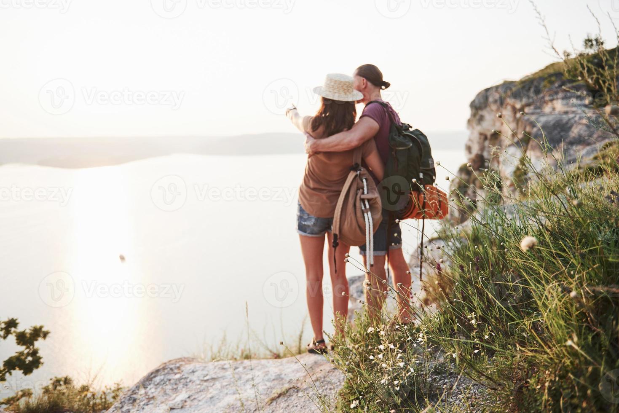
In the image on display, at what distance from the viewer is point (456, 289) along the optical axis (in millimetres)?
2762

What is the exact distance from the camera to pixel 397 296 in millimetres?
2715

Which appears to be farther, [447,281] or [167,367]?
[167,367]

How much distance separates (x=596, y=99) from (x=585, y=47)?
2.06 meters

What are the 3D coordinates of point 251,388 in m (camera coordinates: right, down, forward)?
(-0.48, 1.52, 3.45)

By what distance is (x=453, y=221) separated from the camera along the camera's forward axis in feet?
10.7

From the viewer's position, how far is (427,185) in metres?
3.00

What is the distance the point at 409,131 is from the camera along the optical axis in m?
3.45

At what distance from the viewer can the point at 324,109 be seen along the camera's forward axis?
11.2 feet

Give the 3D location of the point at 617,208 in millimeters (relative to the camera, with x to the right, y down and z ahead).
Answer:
(1643, 10, 2197)

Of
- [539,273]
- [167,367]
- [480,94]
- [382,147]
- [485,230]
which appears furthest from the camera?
[480,94]

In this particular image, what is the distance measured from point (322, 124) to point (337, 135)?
186mm

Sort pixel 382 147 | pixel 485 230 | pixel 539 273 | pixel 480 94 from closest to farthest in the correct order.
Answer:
pixel 539 273
pixel 485 230
pixel 382 147
pixel 480 94

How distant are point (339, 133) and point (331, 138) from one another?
0.27ft

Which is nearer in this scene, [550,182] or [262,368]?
[550,182]

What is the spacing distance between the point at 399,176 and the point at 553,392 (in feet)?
6.51

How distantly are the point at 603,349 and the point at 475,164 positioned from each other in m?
7.88

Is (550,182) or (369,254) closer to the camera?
(550,182)

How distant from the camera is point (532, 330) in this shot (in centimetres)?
190

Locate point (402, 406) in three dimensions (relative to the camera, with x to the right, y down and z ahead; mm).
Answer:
(530, 1141, 2350)

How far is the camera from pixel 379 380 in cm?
242

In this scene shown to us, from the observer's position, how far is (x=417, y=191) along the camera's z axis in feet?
11.1

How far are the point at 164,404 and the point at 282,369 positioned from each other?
104cm
